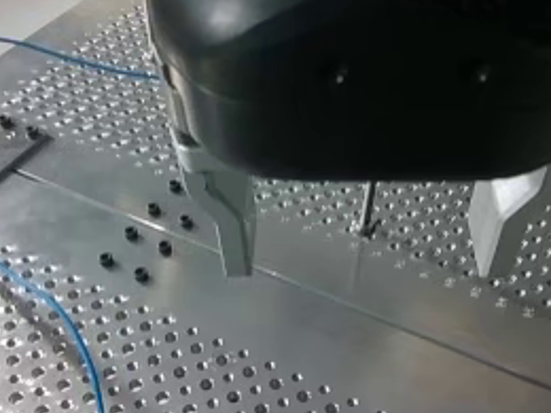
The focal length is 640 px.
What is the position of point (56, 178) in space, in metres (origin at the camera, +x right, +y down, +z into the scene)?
(-0.182, -0.023, 0.552)

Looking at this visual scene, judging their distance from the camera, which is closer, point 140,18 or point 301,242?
point 301,242

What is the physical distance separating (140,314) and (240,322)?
0.070 m

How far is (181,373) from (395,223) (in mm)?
209

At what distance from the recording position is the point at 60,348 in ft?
1.447

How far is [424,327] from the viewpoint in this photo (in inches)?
17.82

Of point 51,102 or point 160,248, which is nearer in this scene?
point 160,248

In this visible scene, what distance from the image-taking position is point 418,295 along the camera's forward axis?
1.551 ft

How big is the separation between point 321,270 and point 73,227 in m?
0.196

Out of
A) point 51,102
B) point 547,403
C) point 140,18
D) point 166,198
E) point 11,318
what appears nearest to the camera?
point 547,403

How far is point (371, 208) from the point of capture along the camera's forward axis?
50.5cm

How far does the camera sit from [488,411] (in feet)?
1.339

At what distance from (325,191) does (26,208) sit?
241 millimetres

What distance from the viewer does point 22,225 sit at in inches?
20.25

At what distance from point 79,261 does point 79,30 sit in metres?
0.326

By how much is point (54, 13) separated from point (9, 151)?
163.8 centimetres

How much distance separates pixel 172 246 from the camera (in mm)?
502

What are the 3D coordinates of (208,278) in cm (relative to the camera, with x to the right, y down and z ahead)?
(-4.9, 5.4, 48.0)

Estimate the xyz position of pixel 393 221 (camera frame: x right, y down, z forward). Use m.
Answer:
(0.097, 0.012, 0.524)

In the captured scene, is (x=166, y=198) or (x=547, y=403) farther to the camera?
(x=166, y=198)

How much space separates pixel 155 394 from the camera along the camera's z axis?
0.414m

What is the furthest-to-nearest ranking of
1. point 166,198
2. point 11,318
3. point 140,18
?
point 140,18 → point 166,198 → point 11,318

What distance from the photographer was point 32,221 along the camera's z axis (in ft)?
1.696
